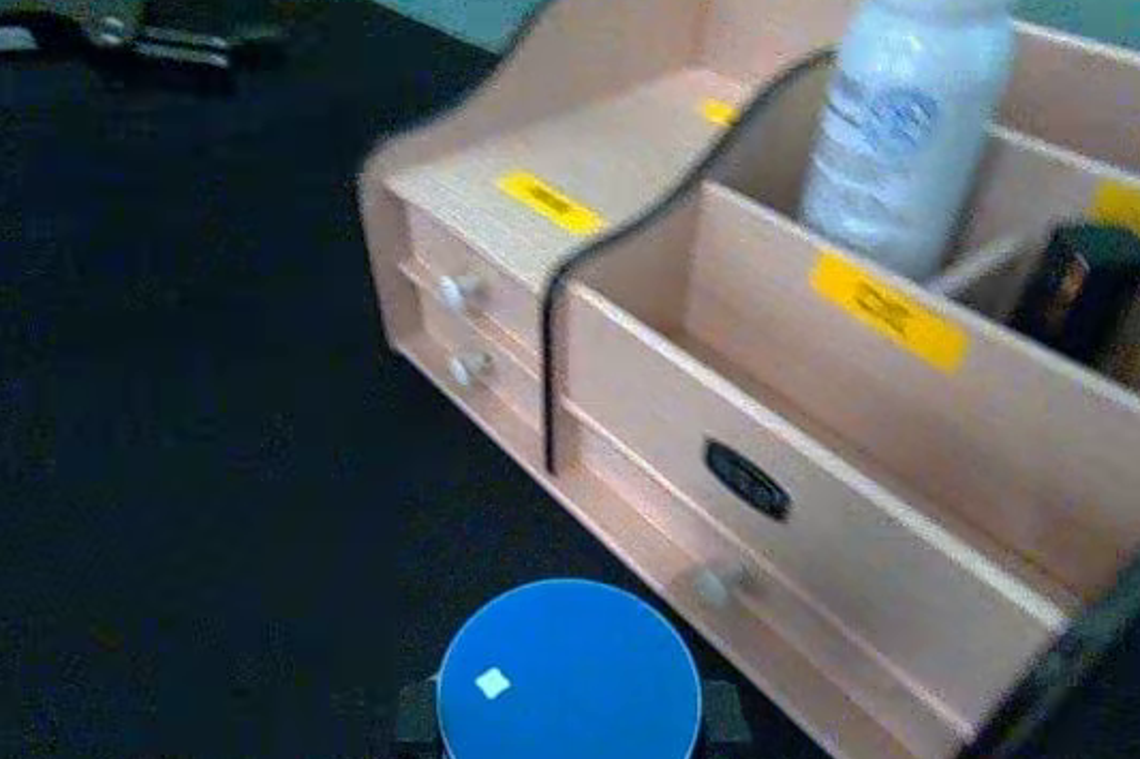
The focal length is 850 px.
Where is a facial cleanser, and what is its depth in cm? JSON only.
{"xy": [910, 107], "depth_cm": 21.7}
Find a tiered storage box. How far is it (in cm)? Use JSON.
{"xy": [877, 426], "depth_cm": 26.0}
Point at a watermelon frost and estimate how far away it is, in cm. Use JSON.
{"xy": [567, 706], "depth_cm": 14.7}
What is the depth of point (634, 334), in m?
0.24
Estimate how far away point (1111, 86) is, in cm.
26.6
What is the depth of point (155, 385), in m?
0.37
